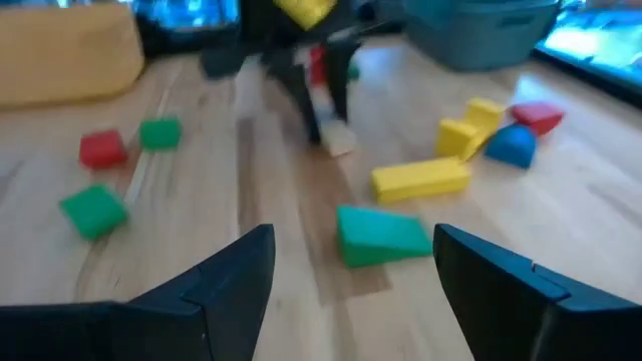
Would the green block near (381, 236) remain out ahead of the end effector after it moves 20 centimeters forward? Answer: no
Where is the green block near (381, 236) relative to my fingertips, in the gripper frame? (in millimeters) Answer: 22 millimeters to the right / 46 millimeters down / 79 millimeters forward
